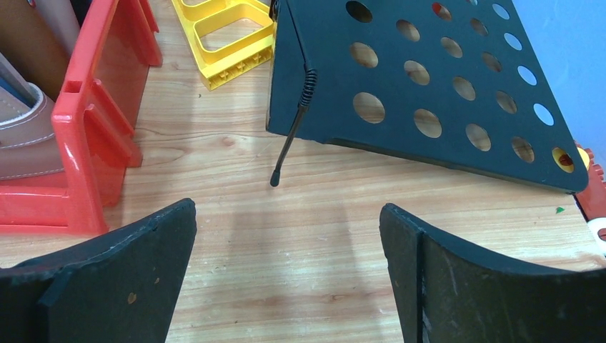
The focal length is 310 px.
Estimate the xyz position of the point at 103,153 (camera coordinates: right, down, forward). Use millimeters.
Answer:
(-107, -9, 167)

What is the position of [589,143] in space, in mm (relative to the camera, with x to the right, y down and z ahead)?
(259, -24, 272)

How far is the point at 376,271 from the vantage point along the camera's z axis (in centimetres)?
19.7

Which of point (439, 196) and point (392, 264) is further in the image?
point (439, 196)

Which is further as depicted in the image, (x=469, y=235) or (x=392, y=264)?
(x=469, y=235)

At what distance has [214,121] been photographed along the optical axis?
0.759 feet

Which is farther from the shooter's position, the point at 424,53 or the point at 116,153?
the point at 424,53

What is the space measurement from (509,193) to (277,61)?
0.203m

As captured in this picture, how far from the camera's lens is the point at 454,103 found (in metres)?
0.213

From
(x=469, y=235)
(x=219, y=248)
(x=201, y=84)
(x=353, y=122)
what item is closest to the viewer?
(x=353, y=122)

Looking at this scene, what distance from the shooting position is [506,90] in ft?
0.806

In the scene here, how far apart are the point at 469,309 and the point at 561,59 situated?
33.9 centimetres

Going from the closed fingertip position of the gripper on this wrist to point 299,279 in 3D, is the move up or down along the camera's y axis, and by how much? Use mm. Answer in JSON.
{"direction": "down", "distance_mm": 50}

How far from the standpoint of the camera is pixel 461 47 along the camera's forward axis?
248 mm

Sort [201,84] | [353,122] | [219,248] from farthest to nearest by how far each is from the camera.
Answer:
[201,84] > [219,248] > [353,122]

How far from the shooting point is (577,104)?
0.281 m

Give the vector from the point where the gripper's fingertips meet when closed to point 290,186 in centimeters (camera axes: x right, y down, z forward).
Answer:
(-0.1, -0.6, 6.6)

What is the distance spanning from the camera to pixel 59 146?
13.6 cm

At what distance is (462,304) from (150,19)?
0.247m

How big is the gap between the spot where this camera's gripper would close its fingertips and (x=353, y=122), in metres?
0.061

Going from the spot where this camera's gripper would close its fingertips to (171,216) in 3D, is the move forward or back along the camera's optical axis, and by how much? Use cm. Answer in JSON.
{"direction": "back", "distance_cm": 2.6}

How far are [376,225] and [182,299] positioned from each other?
13.0 centimetres

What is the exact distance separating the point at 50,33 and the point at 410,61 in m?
0.216

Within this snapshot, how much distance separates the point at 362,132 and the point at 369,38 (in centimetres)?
7.9

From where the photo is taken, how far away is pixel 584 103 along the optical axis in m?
0.275

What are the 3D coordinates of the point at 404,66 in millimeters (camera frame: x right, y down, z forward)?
(73, -72, 213)

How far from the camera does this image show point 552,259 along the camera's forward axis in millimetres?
215
